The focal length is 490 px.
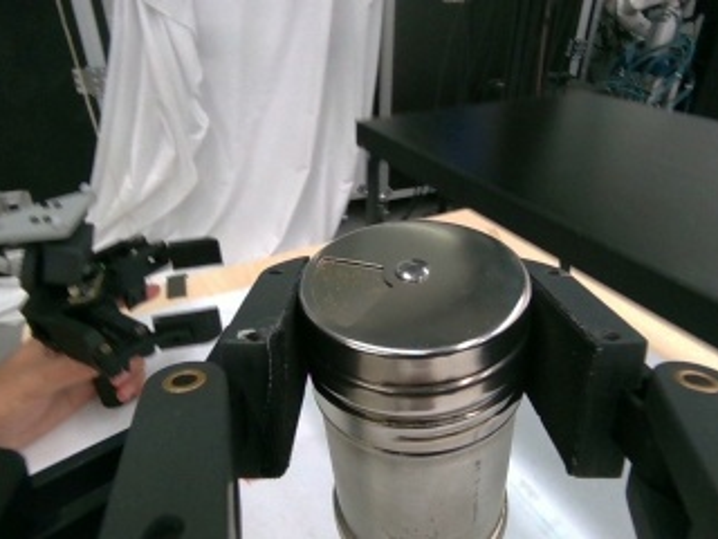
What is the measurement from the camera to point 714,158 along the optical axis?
0.778 ft

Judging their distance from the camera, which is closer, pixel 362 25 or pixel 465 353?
pixel 465 353

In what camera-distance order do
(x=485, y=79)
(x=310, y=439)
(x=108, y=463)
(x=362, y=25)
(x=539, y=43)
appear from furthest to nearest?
(x=485, y=79), (x=362, y=25), (x=539, y=43), (x=310, y=439), (x=108, y=463)

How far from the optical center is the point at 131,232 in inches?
65.19

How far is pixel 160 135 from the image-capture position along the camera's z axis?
5.135ft

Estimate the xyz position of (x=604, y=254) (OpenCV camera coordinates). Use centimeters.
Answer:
(8.2, -0.5, 16.1)

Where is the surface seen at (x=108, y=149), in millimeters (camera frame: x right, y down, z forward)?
(-779, -374, 1520)

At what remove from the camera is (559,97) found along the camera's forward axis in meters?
0.345

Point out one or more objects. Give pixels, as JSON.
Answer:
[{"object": "flat lid", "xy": [413, 279]}]

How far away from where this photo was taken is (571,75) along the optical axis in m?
2.016

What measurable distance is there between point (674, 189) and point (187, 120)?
5.287 ft

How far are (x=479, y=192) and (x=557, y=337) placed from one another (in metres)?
0.143

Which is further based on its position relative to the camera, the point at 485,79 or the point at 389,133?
the point at 485,79

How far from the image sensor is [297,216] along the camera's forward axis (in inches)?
72.44

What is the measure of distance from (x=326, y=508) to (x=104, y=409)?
0.199 metres

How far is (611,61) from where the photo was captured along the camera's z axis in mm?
2168

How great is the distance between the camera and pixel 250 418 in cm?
7.1

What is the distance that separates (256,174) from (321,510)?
157.4cm
